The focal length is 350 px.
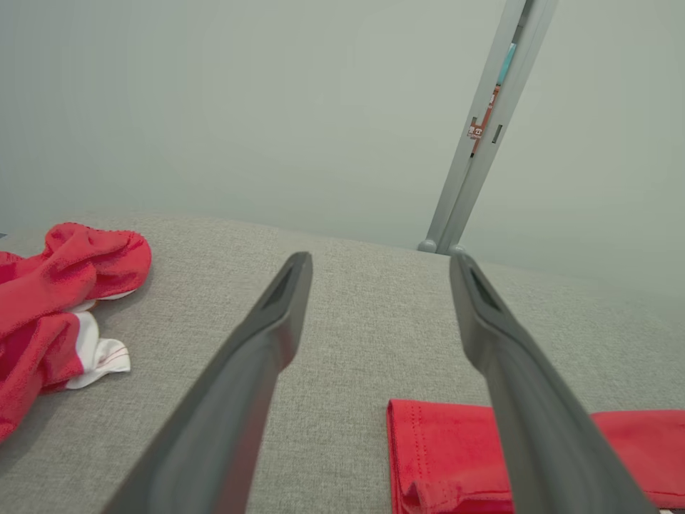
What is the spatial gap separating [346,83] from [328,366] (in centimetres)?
50.6

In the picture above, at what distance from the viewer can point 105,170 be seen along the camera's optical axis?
685mm

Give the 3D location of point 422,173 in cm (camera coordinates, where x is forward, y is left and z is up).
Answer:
(66.4, -15.5, 16.3)

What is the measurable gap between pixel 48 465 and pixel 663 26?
0.898m

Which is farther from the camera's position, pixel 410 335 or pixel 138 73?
pixel 138 73

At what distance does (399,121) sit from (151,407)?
56.5cm

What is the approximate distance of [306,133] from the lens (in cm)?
63.2

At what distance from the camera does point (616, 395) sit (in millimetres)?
263

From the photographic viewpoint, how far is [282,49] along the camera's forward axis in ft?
1.850

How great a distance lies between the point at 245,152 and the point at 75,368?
0.523m

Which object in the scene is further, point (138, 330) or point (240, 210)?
point (240, 210)

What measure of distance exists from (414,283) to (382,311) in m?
0.067

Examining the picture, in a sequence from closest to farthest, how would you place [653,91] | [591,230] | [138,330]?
[138,330]
[653,91]
[591,230]

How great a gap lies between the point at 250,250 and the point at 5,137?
25.48 inches

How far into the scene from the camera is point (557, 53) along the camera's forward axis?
1.787 ft

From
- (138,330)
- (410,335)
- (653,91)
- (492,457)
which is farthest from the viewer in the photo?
(653,91)

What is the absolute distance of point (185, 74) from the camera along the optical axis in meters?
0.590

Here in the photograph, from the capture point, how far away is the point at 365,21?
537 mm

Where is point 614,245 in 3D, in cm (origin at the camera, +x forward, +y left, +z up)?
(72.6, -60.8, 2.6)

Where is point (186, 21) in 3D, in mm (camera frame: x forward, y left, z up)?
(549, 246, 372)

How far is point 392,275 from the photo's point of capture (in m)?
0.359

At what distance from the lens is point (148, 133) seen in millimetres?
645
